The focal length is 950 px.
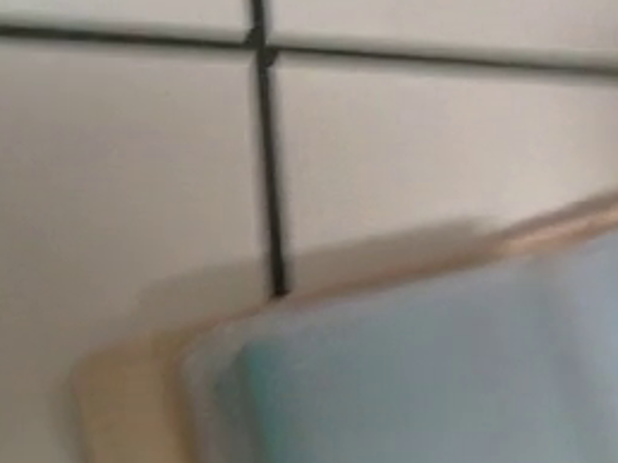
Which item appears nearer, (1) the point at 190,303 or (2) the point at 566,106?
(1) the point at 190,303

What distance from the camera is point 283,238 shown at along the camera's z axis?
6.58 inches

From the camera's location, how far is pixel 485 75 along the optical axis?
0.185 metres

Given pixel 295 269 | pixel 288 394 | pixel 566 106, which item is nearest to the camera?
pixel 288 394

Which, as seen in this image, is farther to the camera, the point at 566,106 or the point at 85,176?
the point at 566,106

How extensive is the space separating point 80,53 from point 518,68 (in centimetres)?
8.2

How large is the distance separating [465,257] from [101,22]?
0.246 ft

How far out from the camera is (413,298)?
15.9 cm

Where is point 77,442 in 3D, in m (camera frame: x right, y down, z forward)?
(-0.035, 0.032, 0.151)

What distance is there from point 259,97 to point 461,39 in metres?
0.043

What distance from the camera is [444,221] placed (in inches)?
6.95

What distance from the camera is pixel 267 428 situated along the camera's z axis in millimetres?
145

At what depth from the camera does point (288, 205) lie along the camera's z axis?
0.168 metres

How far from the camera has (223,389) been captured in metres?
0.148

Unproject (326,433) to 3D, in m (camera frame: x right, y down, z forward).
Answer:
(0.003, 0.031, 0.146)

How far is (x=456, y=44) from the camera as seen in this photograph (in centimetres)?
18.5

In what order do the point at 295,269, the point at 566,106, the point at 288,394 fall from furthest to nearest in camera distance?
the point at 566,106
the point at 295,269
the point at 288,394

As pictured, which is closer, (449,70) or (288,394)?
(288,394)

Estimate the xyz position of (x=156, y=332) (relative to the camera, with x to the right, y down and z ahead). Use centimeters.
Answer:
(-2.4, 1.6, 15.7)

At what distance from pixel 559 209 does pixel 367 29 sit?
5.1 centimetres

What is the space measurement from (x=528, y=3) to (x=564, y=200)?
0.041m

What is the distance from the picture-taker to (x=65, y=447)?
150mm

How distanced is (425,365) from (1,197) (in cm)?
7.1
